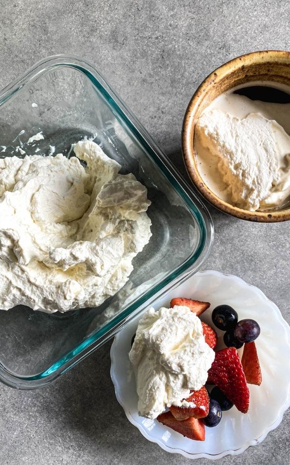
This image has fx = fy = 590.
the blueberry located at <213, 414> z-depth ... 0.40 m.
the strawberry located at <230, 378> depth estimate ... 0.40 m.
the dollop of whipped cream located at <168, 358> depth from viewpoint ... 0.37 m.
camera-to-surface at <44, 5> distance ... 0.42 m.
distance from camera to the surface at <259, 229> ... 0.42 m.
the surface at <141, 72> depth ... 0.41 m.
